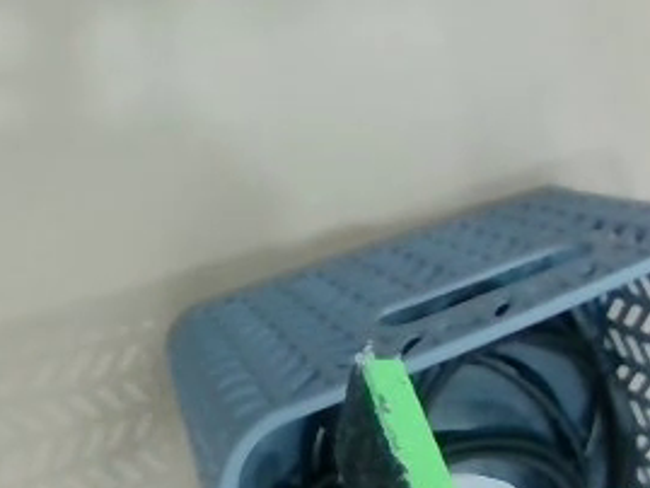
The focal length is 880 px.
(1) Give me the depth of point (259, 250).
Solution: About 0.353 m
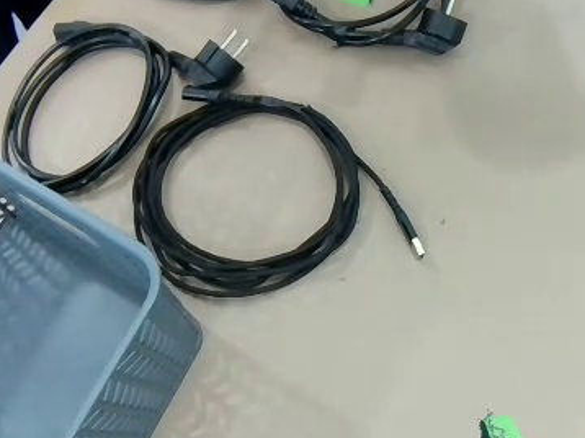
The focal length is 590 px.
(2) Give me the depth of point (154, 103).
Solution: About 0.463 m
